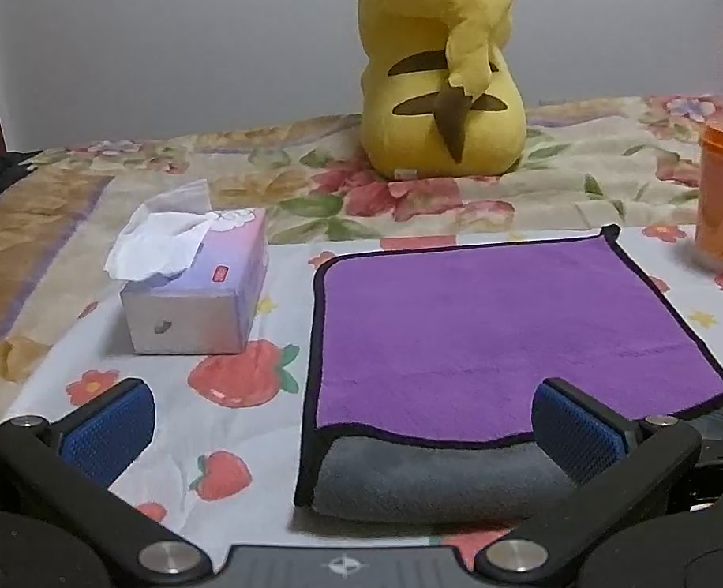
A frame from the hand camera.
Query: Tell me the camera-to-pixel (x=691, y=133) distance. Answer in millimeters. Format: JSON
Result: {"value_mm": 918}
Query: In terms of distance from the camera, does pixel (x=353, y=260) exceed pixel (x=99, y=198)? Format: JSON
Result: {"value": false}
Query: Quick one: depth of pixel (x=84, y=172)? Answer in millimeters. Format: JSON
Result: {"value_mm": 828}
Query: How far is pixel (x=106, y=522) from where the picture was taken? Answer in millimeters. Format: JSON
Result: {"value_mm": 68}
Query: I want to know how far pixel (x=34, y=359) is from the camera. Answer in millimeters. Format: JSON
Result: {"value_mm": 449}
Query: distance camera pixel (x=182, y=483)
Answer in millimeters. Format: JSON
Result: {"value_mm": 317}
